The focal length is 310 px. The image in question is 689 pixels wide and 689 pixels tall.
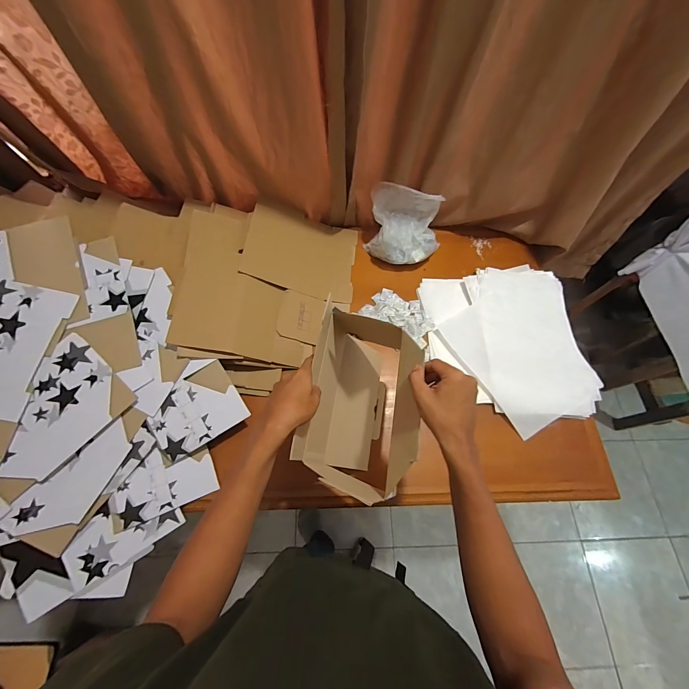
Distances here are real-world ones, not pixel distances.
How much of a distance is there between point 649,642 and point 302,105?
2.196 metres

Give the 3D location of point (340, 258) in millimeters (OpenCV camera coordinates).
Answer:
(-11, -260, 941)

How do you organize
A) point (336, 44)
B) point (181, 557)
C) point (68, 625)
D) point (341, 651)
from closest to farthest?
point (341, 651)
point (181, 557)
point (336, 44)
point (68, 625)

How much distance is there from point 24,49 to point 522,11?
0.908 meters

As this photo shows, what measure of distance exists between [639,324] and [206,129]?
6.189ft

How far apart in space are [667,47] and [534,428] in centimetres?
72.6

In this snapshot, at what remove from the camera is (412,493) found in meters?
0.692

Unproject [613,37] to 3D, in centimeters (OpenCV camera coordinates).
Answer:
(47.3, -53.9, 54.9)

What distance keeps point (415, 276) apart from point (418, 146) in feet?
1.071

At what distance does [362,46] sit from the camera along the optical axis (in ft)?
1.735

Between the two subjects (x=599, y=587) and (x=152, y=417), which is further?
(x=599, y=587)

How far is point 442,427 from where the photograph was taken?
1.282 ft

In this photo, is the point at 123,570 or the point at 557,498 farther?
the point at 557,498

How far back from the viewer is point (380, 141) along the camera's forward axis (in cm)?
76.4

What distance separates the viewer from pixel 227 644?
0.868 ft

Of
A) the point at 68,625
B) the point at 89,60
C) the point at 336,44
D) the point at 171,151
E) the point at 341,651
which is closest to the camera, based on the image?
the point at 341,651

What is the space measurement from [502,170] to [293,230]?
1.900ft

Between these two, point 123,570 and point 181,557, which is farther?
point 123,570

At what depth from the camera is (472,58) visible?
0.564 m

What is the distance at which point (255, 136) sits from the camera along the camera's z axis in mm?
695

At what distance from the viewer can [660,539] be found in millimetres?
1373

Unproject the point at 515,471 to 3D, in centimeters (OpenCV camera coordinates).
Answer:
(39.6, 29.4, 72.6)

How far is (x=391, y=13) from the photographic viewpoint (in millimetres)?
529
